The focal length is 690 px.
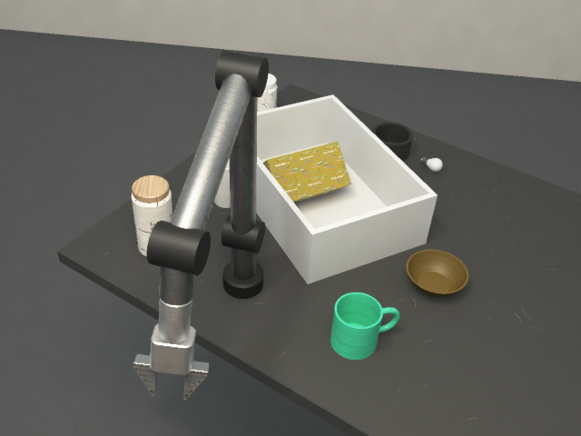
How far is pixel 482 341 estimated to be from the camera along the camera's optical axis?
1151 mm

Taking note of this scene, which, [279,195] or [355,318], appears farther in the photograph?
[279,195]

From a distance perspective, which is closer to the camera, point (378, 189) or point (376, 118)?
point (378, 189)

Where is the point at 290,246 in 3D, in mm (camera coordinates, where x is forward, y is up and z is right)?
(1255, -52, 1)

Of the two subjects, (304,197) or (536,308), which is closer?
(536,308)

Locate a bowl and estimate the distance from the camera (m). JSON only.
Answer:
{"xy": [437, 272], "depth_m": 1.264}

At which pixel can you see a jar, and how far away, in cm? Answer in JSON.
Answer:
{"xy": [150, 206], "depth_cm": 117.6}

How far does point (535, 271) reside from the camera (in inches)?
50.65

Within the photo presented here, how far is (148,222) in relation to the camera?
1199 millimetres

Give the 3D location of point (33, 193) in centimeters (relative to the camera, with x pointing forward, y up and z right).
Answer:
(273.4, 9.9, -102.4)

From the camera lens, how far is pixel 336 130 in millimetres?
1510

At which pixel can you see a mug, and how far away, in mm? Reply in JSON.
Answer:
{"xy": [359, 316], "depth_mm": 1149}

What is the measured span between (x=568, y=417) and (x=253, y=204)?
1.907 ft

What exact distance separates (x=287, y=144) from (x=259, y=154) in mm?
69

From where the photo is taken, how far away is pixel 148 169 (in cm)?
288.7

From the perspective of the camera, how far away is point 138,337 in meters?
2.21

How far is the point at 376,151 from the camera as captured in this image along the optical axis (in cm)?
138.2

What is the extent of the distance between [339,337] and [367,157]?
1.513 feet

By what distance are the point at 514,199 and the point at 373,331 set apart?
0.55m

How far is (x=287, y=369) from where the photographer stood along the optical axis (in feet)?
3.57
